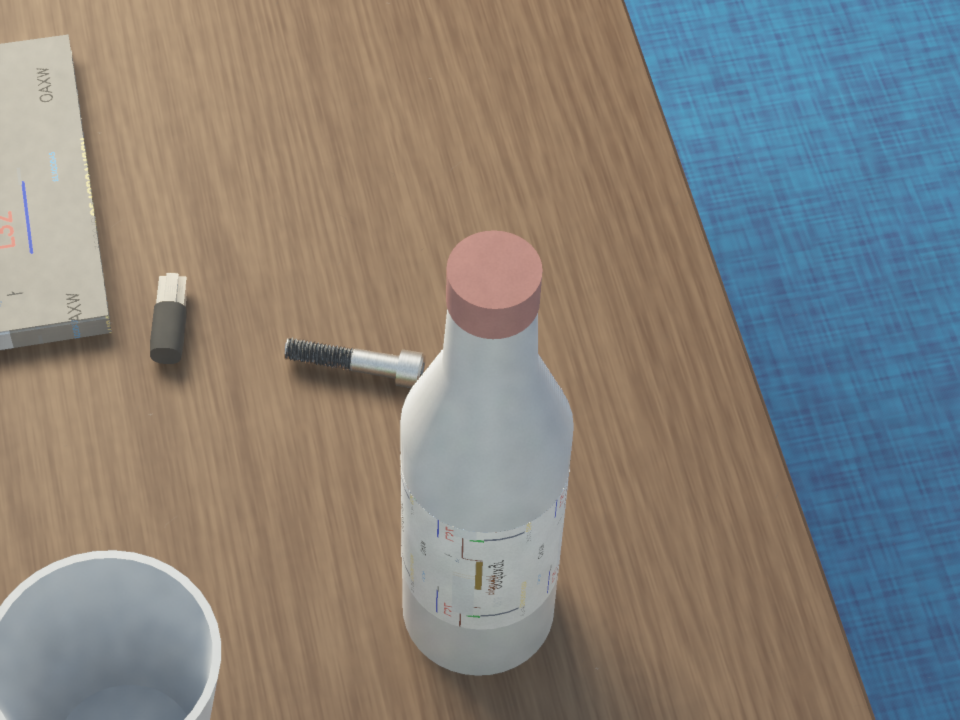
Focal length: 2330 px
Tell me: the bottle at [484, 469] or the plug at [169, 319], which is nearer the camera?
(a) the plug
(b) the bottle
Answer: (b) the bottle
distance camera the bolt at [359, 360]
(a) 970mm
(b) 1731mm
Answer: (a) 970mm
Less than 2000mm from the camera: is that where the spot at [89, 201] is?
(a) No
(b) Yes
Answer: (b) Yes
Can you tell how far the spot at [845, 260] is from the camera?
(a) 1178mm
(b) 2067mm
Answer: (b) 2067mm
Depth reading at the spot at [223, 553]?
(a) 933mm
(b) 256mm
(c) 489mm
Answer: (a) 933mm
Identify whichever of the spot at [522, 639] and the spot at [813, 33] lies farther from the camera.
(a) the spot at [813, 33]
(b) the spot at [522, 639]
Answer: (a) the spot at [813, 33]
What distance separates the spot at [152, 170] from the camera?
(a) 1037mm
(b) 1916mm
Answer: (a) 1037mm
Is the spot at [486, 718] more than 500mm from where the picture was taken?
(a) Yes
(b) No
Answer: (a) Yes
